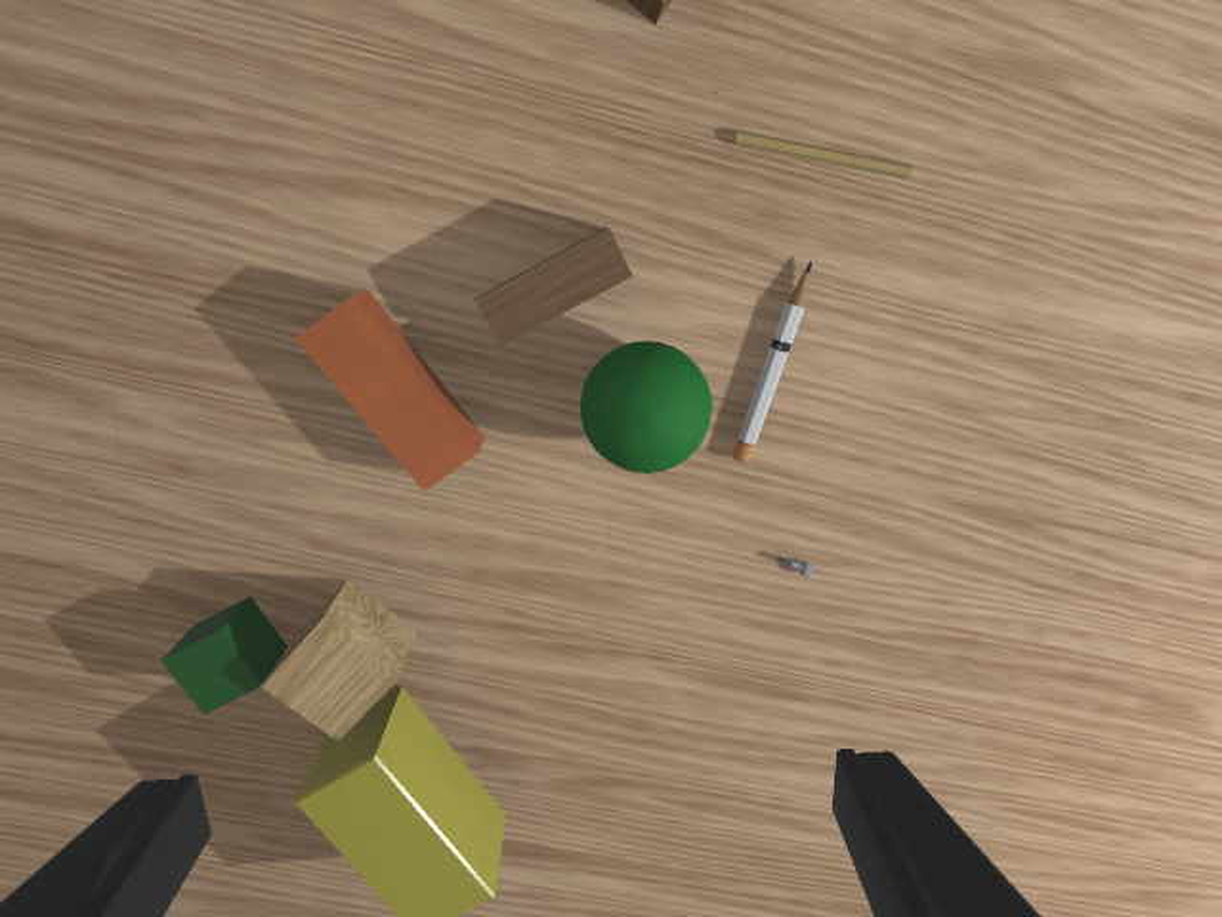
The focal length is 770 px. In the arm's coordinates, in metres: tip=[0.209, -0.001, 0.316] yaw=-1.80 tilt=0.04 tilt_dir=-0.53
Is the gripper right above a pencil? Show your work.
Pencil: at (772, 369)
Where the gripper would land: (563, 405)
Gap right in the image: about 0.092 m
Gap up in the image: about 0.015 m
Image right, in the arm's axes = (cos(yaw), sin(yaw)) = (cos(-1.80), sin(-1.80)) = (-0.227, -0.974)
Image up, in the arm's axes = (-sin(yaw), cos(yaw)) = (0.974, -0.227)
Move = gap right * image right + gap up * image up = 0.092 * (-0.227, -0.974) + 0.015 * (0.974, -0.227) = (-0.006, -0.093) m
Target = tip + move = (0.209, -0.001) + (-0.006, -0.093) = (0.203, -0.094) m
Distance to move = sqrt((-0.006)^2 + (-0.093)^2) = 0.093 m
Lined up (within 0.02 m)? 0.093 >= 0.02, so no
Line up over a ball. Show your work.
Ball: at (646, 407)
Where the gripper would land: (563, 405)
Gap right in the image: about 0.033 m
Gap up in the image: about 0.011 m
Image right, in the arm's axes = (cos(yaw), sin(yaw)) = (cos(-1.80), sin(-1.80)) = (-0.227, -0.974)
Image up, in the arm's axes = (-sin(yaw), cos(yaw)) = (0.974, -0.227)
Move = gap right * image right + gap up * image up = 0.033 * (-0.227, -0.974) + 0.011 * (0.974, -0.227) = (0.003, -0.035) m
Target = tip + move = (0.209, -0.001) + (0.003, -0.035) = (0.212, -0.036) m
Distance to move = sqrt(0.003^2 + (-0.035)^2) = 0.035 m
Lined up before the move (within 0.02 m)? 0.035 >= 0.02, so no
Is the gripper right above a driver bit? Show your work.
Driver bit: at (821, 155)
Where the gripper would land: (563, 405)
Gap right in the image: about 0.110 m
Gap up in the image: about 0.102 m
Image right, in the arm's axes = (cos(yaw), sin(yaw)) = (cos(-1.80), sin(-1.80)) = (-0.227, -0.974)
Image up, in the arm's axes = (-sin(yaw), cos(yaw)) = (0.974, -0.227)
Move = gap right * image right + gap up * image up = 0.110 * (-0.227, -0.974) + 0.102 * (0.974, -0.227) = (0.074, -0.130) m
Target = tip + move = (0.209, -0.001) + (0.074, -0.130) = (0.283, -0.131) m
Distance to move = sqrt(0.074^2 + (-0.130)^2) = 0.150 m
Lined up (within 0.02 m)? 0.150 >= 0.02, so no
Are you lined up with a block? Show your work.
Block: at (554, 287)
Where the gripper would land: (563, 405)
Gap right in the image: about 0.000 m
Gap up in the image: about 0.054 m
Image right, in the arm's axes = (cos(yaw), sin(yaw)) = (cos(-1.80), sin(-1.80)) = (-0.227, -0.974)
Image up, in the arm's axes = (-sin(yaw), cos(yaw)) = (0.974, -0.227)
Move = gap right * image right + gap up * image up = 0.000 * (-0.227, -0.974) + 0.054 * (0.974, -0.227) = (0.053, -0.012) m
Target = tip + move = (0.209, -0.001) + (0.053, -0.012) = (0.262, -0.013) m
Distance to move = sqrt(0.053^2 + (-0.012)^2) = 0.054 m
Lined up (within 0.02 m)? 0.054 >= 0.02, so no
